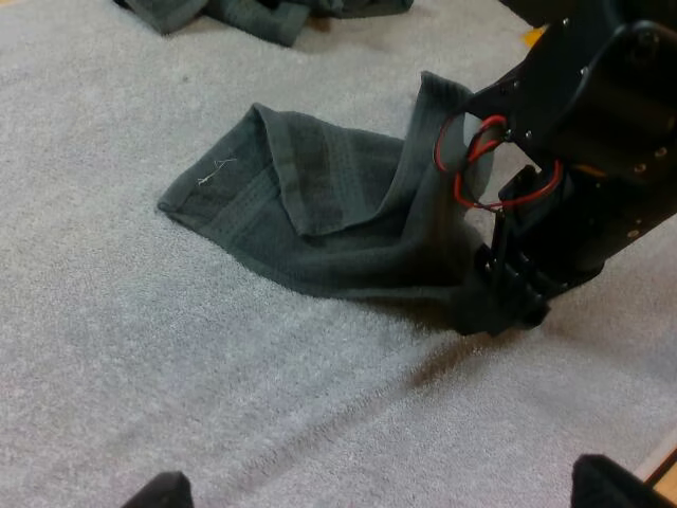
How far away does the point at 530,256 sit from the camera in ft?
1.167

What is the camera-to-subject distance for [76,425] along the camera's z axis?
0.356 meters

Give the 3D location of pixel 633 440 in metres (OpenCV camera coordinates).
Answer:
(0.186, 0.116, 0.429)

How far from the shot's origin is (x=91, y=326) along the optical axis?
0.392 meters

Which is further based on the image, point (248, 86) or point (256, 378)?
point (248, 86)

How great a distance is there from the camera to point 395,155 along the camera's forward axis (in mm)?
515

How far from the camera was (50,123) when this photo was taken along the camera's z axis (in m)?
0.464

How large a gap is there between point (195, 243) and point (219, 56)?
7.31 inches

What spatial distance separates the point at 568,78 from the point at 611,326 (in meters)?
0.265

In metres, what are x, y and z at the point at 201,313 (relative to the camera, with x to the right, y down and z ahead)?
(-0.095, 0.031, 0.412)

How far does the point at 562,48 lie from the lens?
278 mm

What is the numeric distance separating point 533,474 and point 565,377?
7.7 centimetres

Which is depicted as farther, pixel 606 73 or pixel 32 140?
pixel 32 140

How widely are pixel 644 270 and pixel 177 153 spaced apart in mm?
375

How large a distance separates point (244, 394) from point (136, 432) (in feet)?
0.208

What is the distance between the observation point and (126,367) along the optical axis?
0.381m

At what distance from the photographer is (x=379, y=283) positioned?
44.4cm

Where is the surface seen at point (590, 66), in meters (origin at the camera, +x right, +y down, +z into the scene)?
(0.095, -0.079, 0.257)

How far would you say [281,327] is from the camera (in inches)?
16.50

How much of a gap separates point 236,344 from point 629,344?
0.284 metres

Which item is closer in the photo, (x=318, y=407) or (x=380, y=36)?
(x=318, y=407)

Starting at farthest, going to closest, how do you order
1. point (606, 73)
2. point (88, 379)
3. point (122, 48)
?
point (122, 48), point (88, 379), point (606, 73)

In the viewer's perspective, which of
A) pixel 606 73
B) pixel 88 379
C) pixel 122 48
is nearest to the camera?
pixel 606 73
